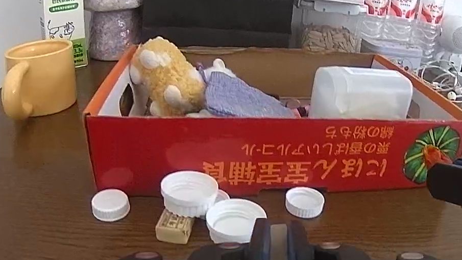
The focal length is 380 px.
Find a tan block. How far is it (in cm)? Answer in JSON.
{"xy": [175, 228], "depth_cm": 24.5}
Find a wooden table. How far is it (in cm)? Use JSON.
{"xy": [1, 202], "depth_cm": 25.4}
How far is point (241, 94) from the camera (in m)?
0.40
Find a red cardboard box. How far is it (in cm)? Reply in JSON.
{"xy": [282, 159], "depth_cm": 29.6}
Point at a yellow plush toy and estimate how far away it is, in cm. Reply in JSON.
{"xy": [167, 85], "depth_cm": 37.7}
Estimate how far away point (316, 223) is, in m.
0.28
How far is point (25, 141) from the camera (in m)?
0.35
